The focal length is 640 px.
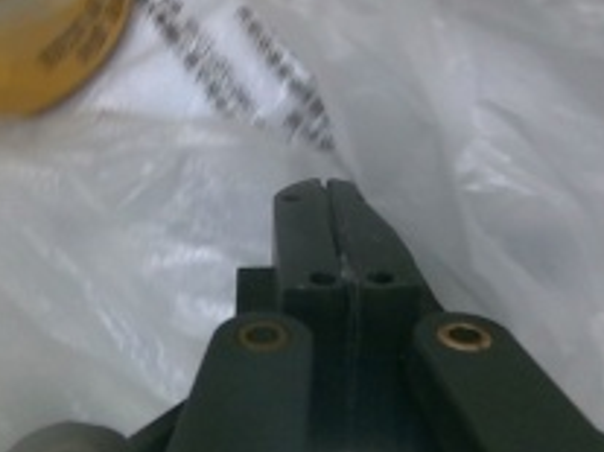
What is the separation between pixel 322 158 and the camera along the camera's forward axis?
0.157m

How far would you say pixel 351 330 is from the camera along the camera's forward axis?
7.8cm

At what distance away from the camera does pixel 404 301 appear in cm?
7.8

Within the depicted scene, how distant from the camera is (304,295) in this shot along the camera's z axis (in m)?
0.077

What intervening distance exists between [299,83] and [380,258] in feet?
0.284

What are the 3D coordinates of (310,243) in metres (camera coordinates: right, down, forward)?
(0.001, 0.002, 0.088)

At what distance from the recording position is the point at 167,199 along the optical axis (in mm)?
160

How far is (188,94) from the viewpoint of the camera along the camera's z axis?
0.537 ft

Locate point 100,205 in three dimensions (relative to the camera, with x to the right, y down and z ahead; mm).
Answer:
(-52, -5, 162)

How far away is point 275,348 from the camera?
0.221ft

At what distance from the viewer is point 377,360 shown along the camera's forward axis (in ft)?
0.255

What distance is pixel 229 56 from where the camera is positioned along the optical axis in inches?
6.37

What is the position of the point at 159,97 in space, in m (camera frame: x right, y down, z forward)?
(-0.038, -0.034, 0.165)
